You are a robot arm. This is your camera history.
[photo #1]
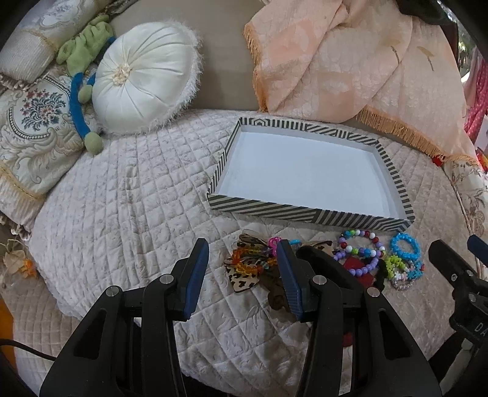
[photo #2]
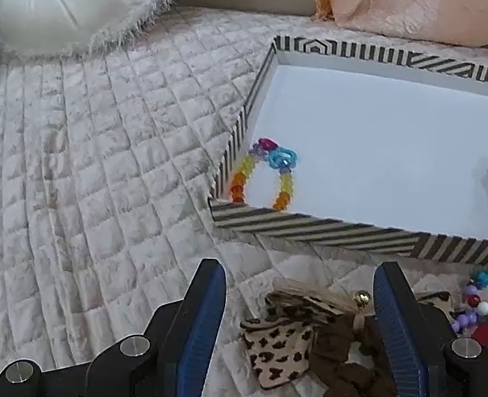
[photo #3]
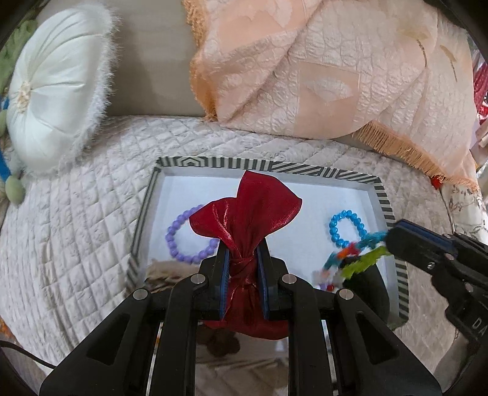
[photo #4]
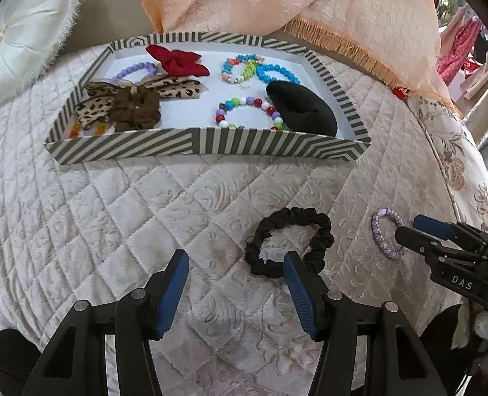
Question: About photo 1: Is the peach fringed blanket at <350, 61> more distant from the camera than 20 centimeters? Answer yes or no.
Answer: Yes

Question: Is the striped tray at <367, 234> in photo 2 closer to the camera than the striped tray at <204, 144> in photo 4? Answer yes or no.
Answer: No

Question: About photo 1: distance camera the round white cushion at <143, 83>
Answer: Roughly 36.1 centimeters

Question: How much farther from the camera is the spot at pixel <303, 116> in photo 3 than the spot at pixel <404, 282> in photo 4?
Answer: 12.2 centimeters

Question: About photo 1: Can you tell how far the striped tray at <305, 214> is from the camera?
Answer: Roughly 23.6 centimeters

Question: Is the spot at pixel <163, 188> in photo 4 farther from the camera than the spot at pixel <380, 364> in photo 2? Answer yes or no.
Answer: No

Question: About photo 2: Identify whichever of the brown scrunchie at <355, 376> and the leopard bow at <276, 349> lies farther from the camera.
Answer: The leopard bow

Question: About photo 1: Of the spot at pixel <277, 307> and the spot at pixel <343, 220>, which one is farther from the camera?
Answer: The spot at pixel <343, 220>

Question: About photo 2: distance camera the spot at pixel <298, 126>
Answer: Roughly 35.9 centimeters

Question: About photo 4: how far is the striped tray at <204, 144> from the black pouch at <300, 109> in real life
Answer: Roughly 10.6 centimeters

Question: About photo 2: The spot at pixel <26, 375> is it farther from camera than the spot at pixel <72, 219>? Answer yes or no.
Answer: No

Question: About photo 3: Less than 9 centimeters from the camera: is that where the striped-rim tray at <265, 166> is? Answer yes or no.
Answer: No

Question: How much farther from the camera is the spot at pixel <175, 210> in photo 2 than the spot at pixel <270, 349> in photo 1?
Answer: 16.5 centimeters

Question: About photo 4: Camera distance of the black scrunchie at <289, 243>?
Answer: Roughly 15.5 centimeters

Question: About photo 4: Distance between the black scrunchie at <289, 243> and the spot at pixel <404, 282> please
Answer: Roughly 14.6 centimeters

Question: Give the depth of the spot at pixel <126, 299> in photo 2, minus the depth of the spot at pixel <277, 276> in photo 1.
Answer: 8.0 centimeters

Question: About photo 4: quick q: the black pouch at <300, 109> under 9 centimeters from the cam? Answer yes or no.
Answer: No

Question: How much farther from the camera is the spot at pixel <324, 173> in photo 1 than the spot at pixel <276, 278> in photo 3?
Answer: 23.2 centimeters

